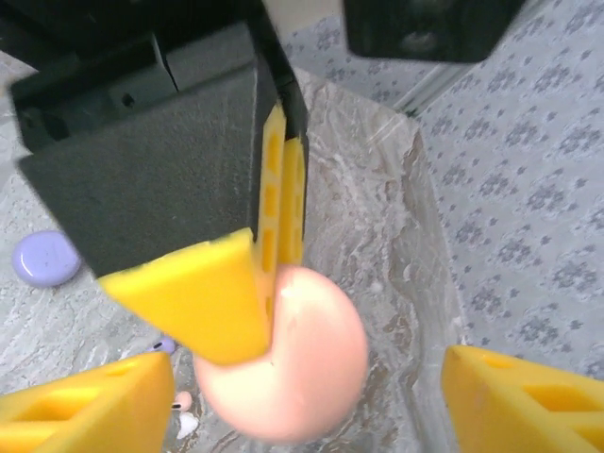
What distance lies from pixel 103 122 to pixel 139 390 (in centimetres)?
6.3

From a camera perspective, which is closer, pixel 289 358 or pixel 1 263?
pixel 289 358

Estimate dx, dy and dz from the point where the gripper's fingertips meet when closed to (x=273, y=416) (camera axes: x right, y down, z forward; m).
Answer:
(-0.009, 0.014, 0.001)

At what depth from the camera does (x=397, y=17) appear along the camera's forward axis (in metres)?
0.09

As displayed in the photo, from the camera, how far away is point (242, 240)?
0.07m

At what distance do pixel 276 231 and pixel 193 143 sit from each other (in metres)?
0.03

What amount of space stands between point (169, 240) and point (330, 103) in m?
0.59

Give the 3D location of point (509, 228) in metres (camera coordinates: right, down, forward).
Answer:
(0.315, 0.003, 0.561)

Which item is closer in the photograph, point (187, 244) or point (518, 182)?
point (187, 244)

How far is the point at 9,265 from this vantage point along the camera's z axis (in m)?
0.31

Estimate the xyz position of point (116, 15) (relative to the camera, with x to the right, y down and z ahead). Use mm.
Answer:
(-40, -46, 79)

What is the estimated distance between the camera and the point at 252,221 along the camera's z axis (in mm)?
75

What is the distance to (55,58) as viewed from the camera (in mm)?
88

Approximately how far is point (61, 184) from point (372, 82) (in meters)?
0.75

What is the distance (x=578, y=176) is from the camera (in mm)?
491

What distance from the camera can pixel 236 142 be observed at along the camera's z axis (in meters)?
0.07

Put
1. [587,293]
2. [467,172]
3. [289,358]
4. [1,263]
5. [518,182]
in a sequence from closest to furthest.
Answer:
[289,358] → [1,263] → [587,293] → [518,182] → [467,172]

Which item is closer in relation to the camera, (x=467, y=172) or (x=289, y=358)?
(x=289, y=358)

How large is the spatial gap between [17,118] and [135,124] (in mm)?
36

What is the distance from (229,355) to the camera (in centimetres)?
9.1

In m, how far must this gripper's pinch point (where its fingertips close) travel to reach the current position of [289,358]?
0.005

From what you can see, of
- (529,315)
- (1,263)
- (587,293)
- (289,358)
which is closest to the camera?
(289,358)

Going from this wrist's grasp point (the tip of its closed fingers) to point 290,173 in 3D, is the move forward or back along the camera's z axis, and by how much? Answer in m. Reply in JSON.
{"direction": "forward", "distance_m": 0.020}

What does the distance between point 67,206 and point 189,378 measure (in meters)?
0.31

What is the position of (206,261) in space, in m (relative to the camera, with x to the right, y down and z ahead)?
(-0.020, 0.007, 0.075)

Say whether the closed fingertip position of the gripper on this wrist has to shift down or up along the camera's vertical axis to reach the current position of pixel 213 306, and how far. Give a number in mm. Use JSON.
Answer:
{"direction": "up", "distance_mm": 18}

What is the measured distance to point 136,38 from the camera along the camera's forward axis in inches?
3.33
